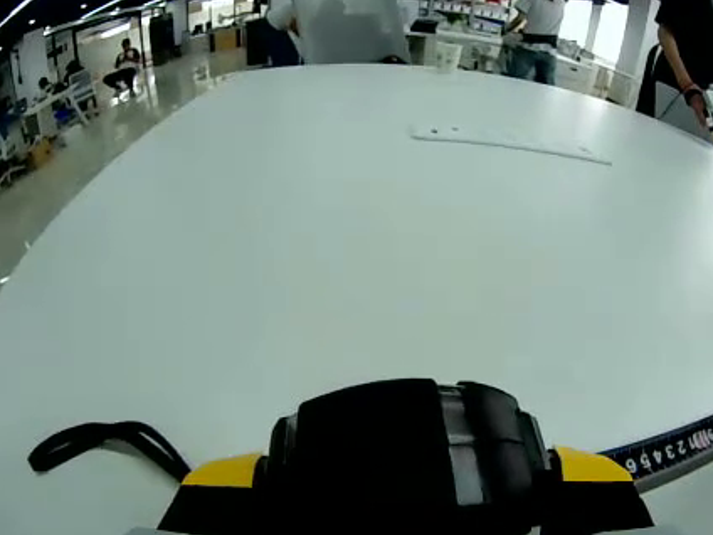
Operator: Who is nearer to the camera, the black tape measure at 409,460 or the surface at 486,21? Reply in plain English.
Robot: Looks like the black tape measure at 409,460.
Operator: In this picture, how far from the camera is the surface at 434,145? A rough figure will do. Reply in plain English.
Robot: It's roughly 41 centimetres from the lens.
Operator: Which is at less depth: the surface at 278,73 or the surface at 503,160? Reply in plain English.
Robot: The surface at 503,160 is in front.
Operator: Work out how far the surface at 574,290 is from the camera's viewpoint. A rough figure will do. Reply in plain English.
Robot: 22 centimetres from the camera.
Operator: What is the distance between the camera and the surface at 421,90? A rough figure will do. Reply in plain English.
Robot: It's roughly 64 centimetres from the lens.
Operator: Tell me the distance between the camera and the surface at 518,180. A rough figure will do. Reply in plain English.
Robot: The surface at 518,180 sits about 34 centimetres away.
Operator: So how far is the surface at 574,290 from the black tape measure at 409,460? A rough figure will do. Reply in plain English.
Robot: I get 21 centimetres.
Operator: Please give distance of the surface at 518,180 from the surface at 503,160. A rough figure will do. Reply in plain English.
Robot: Looks like 5 centimetres.
